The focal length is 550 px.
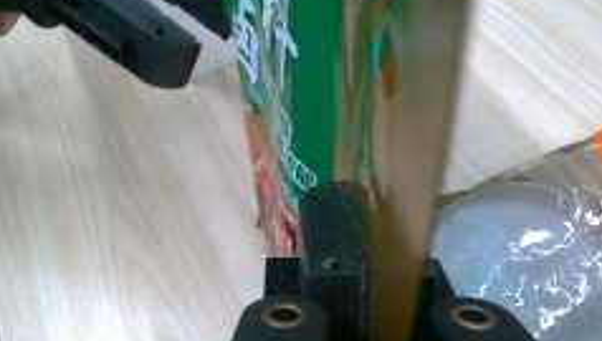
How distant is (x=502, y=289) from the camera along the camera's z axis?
0.19 m

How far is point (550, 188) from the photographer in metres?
0.20

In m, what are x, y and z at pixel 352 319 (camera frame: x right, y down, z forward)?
(0.007, 0.021, 0.077)

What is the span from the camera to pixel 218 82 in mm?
325

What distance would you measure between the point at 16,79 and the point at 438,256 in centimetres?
30.1

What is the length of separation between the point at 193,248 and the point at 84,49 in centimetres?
18.8

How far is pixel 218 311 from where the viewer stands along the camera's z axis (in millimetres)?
235

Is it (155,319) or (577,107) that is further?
(577,107)

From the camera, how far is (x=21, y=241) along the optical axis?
0.28 meters

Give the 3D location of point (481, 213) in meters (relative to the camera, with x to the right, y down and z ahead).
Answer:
(0.066, 0.016, 0.203)

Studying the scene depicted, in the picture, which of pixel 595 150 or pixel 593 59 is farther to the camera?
pixel 593 59

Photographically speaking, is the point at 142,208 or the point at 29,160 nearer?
the point at 142,208

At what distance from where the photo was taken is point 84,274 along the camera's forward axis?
0.26 metres

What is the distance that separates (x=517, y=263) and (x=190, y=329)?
134mm

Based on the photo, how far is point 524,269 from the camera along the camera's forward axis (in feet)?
0.61

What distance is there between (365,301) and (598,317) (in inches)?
5.08

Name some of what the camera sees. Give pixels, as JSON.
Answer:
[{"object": "pouch", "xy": [312, 34]}]

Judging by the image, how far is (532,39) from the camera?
0.30 m
